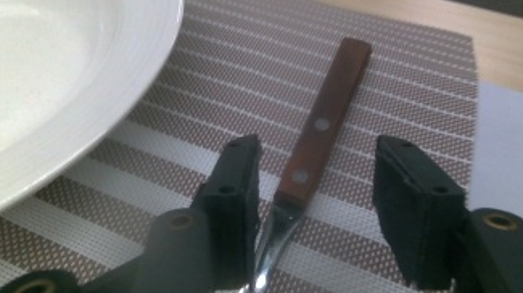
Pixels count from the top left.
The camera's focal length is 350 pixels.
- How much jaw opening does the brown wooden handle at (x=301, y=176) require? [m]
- 0.013 m
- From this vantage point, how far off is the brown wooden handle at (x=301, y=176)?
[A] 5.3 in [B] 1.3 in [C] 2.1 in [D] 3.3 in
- A
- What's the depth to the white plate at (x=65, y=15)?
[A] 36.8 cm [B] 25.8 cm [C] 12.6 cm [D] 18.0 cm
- D
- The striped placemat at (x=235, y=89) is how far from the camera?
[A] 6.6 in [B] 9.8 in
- A
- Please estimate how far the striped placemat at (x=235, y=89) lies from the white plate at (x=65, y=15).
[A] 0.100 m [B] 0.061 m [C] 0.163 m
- A
